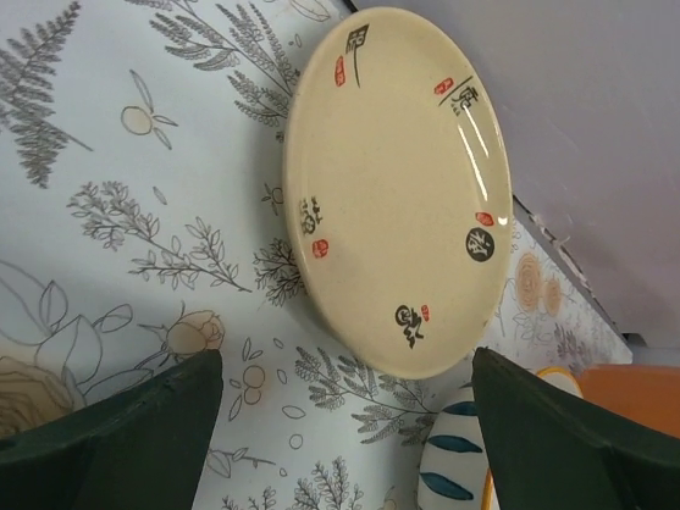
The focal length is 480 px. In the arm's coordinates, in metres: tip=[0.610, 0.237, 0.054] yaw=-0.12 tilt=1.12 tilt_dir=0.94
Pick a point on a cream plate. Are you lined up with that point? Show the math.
Cream plate: pixel (399, 195)
Going straight down, the gripper lands at: (280, 352)
Gap right in the picture: about 0.061 m
Gap up in the picture: about 0.066 m
Picture right, in the arm's axes = (cos(yaw), sin(yaw)) = (cos(-0.12), sin(-0.12)) = (0.993, -0.120)
Picture up, in the arm's axes = (-sin(yaw), cos(yaw)) = (0.120, 0.993)
Move = gap right * picture right + gap up * picture up = 0.061 * (0.993, -0.120) + 0.066 * (0.120, 0.993) = (0.068, 0.058) m
New position = tip + move = (0.610, 0.237) + (0.068, 0.058) = (0.678, 0.295) m
Length of the move = sqrt(0.068^2 + 0.058^2) = 0.089 m
Lined up (within 0.02 m)? 0.089 >= 0.02, so no
